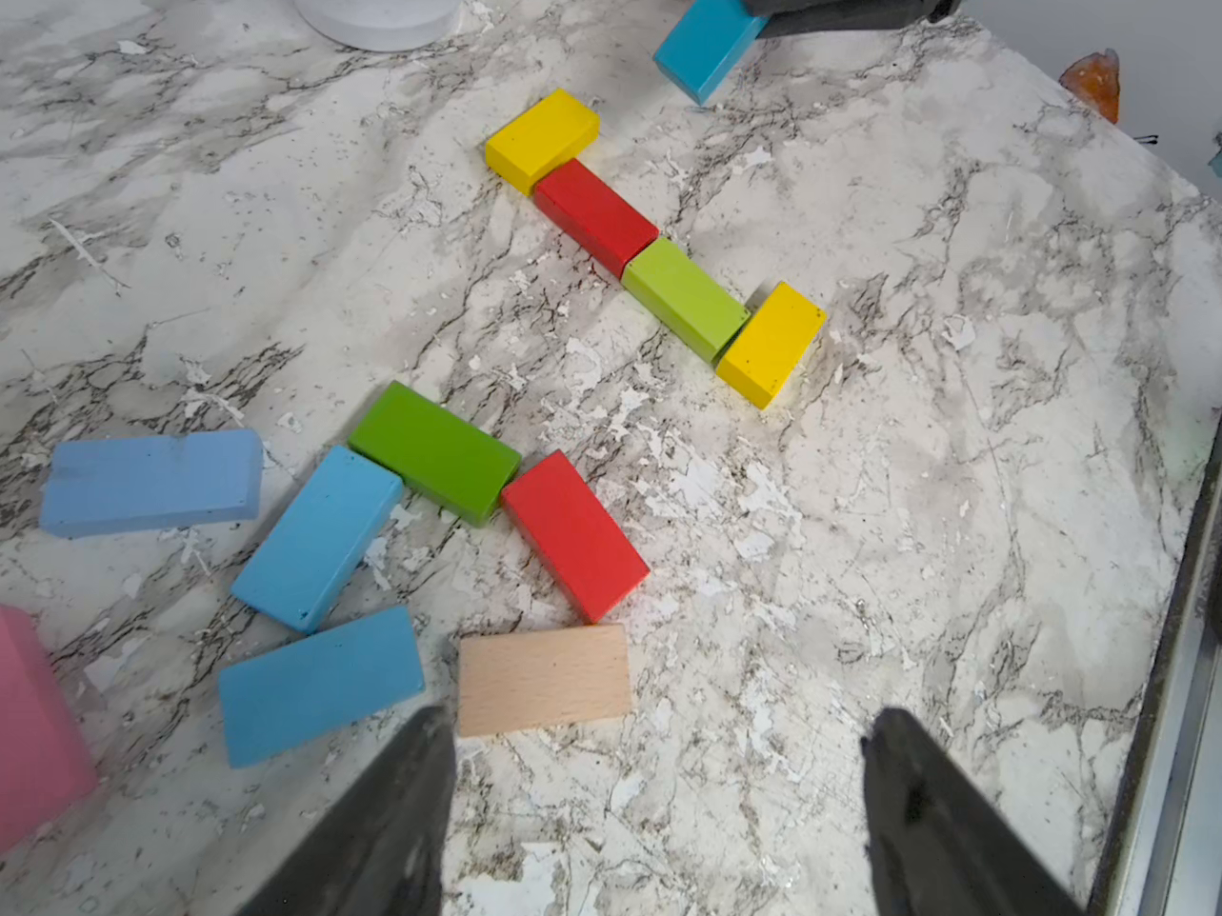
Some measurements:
How far does the tan block extend at its longest? No need to be exact. Answer: 59 millimetres
Guess how far the tan block is from the lens. No need to be exact. Answer: 225 millimetres
How far is it from the bench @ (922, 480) over to the tan block @ (545, 678)? No need to be exact. Answer: 202 millimetres
